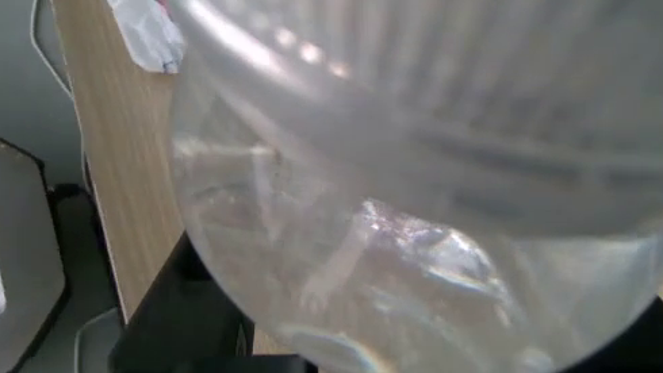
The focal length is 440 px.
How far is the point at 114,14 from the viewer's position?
1.277ft

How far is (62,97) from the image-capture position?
1.001m

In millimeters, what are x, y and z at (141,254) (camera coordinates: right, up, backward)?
(-153, -55, -359)

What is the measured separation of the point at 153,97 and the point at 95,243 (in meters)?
0.691

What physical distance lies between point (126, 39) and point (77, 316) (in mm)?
751

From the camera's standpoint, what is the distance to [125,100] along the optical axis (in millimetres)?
380

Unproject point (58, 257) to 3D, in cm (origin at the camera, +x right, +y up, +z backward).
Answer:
(-50.5, -13.1, -82.0)

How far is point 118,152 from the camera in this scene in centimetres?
36.8

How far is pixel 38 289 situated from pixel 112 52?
58.7 cm

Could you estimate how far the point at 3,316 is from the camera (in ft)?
2.369

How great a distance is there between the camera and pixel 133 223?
362mm

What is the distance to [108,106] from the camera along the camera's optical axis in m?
0.373

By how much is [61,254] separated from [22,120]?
0.350 meters

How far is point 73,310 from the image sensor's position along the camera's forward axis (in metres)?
0.919

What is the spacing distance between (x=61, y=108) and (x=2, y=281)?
1.414 ft

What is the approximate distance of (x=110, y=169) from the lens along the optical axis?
0.363 m

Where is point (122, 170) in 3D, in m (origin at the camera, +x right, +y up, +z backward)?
(-0.174, 0.013, -0.367)
